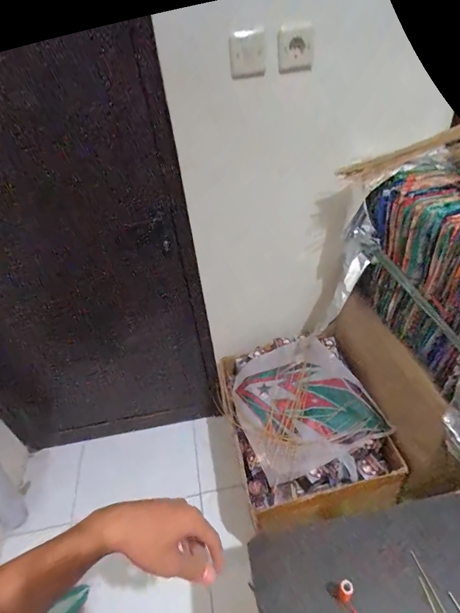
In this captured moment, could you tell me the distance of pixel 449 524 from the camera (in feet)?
1.908

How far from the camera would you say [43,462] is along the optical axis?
1621mm

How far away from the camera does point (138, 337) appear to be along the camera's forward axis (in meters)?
1.448

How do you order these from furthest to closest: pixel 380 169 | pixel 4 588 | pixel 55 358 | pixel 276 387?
pixel 55 358, pixel 276 387, pixel 380 169, pixel 4 588

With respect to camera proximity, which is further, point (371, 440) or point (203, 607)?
point (203, 607)

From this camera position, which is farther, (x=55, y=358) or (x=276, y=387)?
(x=55, y=358)

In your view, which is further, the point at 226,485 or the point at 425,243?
the point at 226,485

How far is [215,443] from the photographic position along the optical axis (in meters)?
1.551

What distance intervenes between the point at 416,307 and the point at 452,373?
168mm

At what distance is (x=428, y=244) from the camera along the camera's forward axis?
2.432 ft

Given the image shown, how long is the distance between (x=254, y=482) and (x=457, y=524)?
0.558 m

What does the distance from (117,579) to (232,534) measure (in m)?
0.415

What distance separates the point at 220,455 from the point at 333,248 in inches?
38.32

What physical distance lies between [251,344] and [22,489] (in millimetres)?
1200

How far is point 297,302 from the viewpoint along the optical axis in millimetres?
1334

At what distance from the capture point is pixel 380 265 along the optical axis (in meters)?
0.947

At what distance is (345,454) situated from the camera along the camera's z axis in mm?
1001

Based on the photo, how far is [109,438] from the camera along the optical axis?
1.691m

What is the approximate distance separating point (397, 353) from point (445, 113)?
69.0 cm

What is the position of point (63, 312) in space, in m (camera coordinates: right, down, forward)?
(-0.616, 0.023, 1.312)

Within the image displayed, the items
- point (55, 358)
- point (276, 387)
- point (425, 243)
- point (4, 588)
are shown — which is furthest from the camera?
point (55, 358)

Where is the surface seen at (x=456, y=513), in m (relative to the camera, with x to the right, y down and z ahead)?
(0.375, 0.342, 0.586)

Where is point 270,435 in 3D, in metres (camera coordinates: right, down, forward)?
(0.120, 0.381, 1.048)
